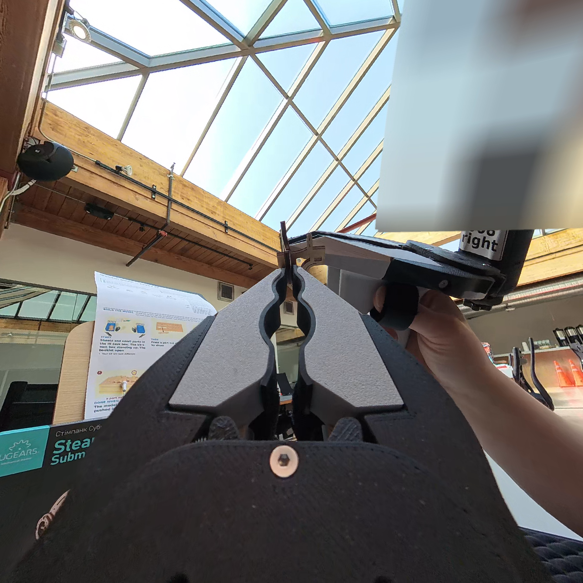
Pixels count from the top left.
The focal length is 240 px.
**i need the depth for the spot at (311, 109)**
It's roughly 4.24 meters from the lens.

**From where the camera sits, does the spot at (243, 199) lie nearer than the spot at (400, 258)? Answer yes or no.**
no

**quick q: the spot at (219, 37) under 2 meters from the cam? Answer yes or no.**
no

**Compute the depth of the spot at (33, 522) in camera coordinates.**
Maybe 0.25 meters.

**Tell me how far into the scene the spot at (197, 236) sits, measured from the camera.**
3.75 meters, roughly.

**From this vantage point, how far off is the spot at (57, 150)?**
The camera is 2.17 meters from the spot at (57, 150).

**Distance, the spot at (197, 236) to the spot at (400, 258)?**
About 3.99 meters.

